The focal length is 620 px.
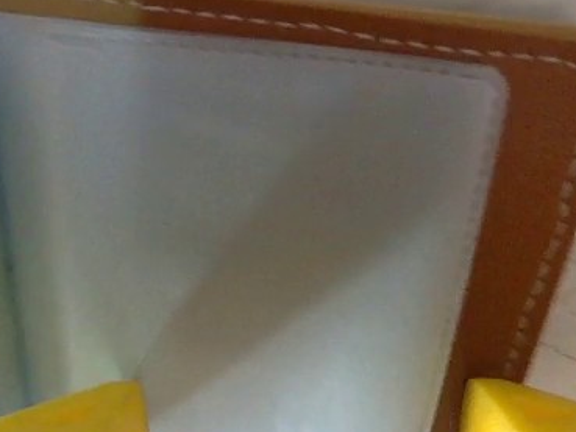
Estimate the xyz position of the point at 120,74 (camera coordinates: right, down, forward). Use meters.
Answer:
(-0.022, -0.018, 0.079)

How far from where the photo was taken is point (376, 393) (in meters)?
0.101

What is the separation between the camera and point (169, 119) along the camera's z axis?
0.081 m

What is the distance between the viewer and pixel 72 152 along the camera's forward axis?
0.084 meters

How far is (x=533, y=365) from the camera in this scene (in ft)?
0.333

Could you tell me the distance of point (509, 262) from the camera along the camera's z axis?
0.089 meters

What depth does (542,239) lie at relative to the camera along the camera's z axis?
3.44 inches

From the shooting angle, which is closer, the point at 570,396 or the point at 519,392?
the point at 519,392

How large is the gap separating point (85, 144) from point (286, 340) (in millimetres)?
42

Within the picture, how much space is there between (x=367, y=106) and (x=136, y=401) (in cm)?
5.4

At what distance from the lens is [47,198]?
0.288 ft

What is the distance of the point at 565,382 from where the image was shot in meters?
0.103

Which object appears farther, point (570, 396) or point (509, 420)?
point (570, 396)

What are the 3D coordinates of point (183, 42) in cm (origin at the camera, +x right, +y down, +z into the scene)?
(-1.3, -2.2, 7.7)

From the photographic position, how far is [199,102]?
8.0 centimetres

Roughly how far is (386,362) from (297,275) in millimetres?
21

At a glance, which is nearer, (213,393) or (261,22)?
(261,22)

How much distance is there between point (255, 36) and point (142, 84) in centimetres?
1.6

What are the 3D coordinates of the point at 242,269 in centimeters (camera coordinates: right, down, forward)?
(-0.7, 0.8, 9.1)
